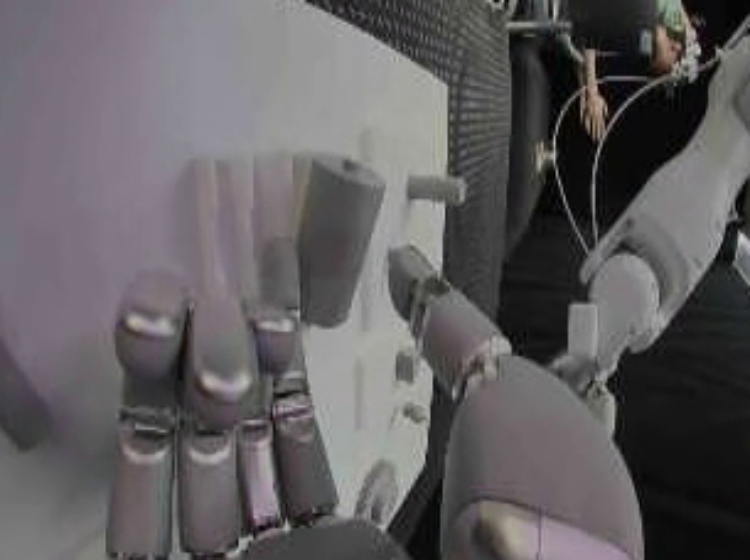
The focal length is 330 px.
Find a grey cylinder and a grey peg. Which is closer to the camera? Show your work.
Grey cylinder: pixel (340, 207), depth: about 13.2 cm
Grey peg: pixel (443, 190), depth: about 22.0 cm
Comparison: 13.2 < 22.0
Answer: grey cylinder
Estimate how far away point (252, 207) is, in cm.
13.8
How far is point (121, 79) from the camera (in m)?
0.08
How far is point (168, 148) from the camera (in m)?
0.10
